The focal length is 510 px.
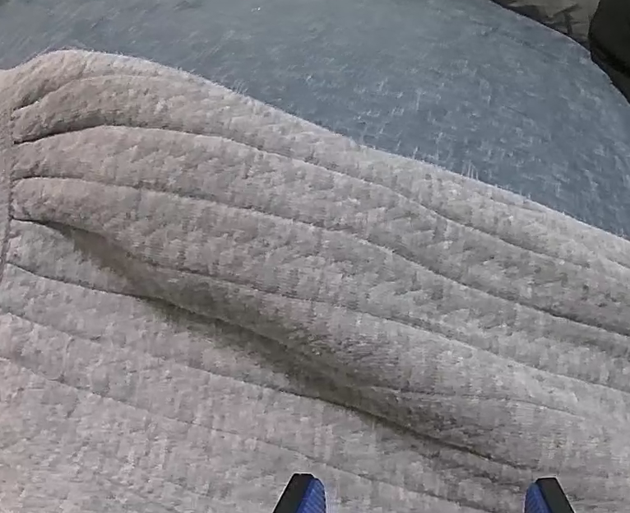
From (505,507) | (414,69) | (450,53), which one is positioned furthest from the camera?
(450,53)

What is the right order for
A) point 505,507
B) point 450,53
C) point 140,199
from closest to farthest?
point 505,507
point 140,199
point 450,53

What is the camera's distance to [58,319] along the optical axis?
0.490 feet

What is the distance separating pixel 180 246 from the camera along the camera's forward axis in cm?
14.6

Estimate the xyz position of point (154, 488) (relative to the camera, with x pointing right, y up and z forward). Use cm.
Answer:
(-4.7, -6.1, 12.4)

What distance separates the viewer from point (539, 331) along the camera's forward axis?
147 mm

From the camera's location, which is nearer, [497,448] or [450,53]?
[497,448]

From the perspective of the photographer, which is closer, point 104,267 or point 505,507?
point 505,507

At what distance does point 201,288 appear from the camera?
0.477 ft

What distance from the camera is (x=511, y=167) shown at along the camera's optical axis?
0.30 m

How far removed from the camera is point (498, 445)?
13.0 cm

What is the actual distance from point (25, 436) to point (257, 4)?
0.38 metres

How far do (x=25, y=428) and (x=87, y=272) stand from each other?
0.05m

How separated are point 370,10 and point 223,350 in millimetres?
407

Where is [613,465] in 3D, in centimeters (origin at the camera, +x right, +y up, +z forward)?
(9.0, -6.3, 12.4)

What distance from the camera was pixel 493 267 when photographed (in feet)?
0.48

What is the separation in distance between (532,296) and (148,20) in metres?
0.33

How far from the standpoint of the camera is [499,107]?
0.37 metres

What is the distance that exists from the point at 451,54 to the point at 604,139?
0.537 ft

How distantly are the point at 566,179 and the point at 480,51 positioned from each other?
8.00 inches

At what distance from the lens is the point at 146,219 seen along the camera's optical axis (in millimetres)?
148

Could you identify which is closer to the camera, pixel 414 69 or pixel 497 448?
pixel 497 448

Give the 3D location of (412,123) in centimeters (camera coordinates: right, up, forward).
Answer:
(5.8, 8.5, 30.5)
